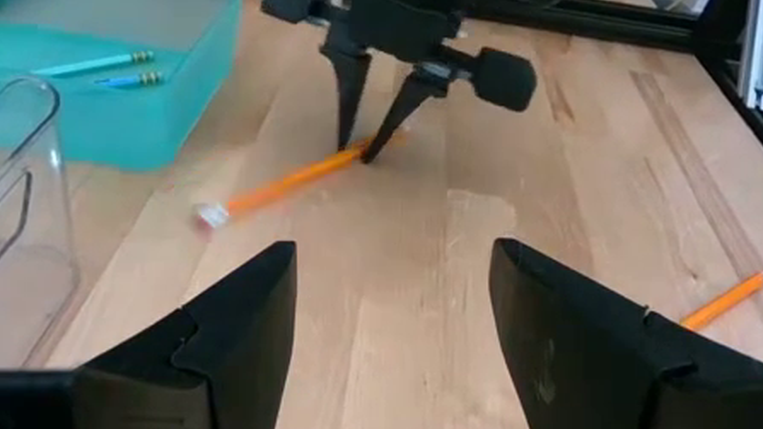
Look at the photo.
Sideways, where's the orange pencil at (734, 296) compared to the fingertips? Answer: right 22.4 cm
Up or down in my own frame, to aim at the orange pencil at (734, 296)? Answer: down
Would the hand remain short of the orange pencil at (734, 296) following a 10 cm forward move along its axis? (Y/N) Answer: Y
